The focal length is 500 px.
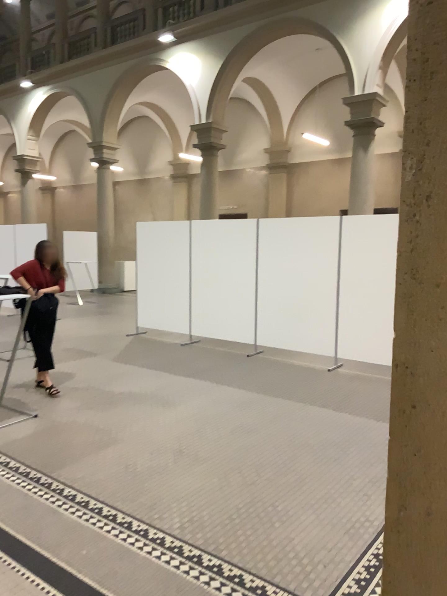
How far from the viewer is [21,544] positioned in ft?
8.28

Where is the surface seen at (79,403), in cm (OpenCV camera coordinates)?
(-138, 107, 478)

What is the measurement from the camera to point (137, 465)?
346 cm

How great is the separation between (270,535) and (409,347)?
2.28 metres

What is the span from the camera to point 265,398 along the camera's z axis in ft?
16.3

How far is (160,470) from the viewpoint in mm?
3389

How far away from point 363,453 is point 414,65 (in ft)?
11.3

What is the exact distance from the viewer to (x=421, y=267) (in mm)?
695

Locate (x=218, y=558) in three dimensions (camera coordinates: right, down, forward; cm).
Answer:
(-2, 131, 244)

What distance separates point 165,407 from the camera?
4645 mm

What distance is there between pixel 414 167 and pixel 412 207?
6cm

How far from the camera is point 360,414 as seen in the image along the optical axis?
4.53 meters

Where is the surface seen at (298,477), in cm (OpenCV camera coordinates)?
(50, 124, 332)

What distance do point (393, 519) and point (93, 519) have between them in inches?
96.4

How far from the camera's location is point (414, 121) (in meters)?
0.69

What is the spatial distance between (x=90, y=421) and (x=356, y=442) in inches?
87.7

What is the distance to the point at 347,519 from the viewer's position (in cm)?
280

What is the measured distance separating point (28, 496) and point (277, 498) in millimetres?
1524
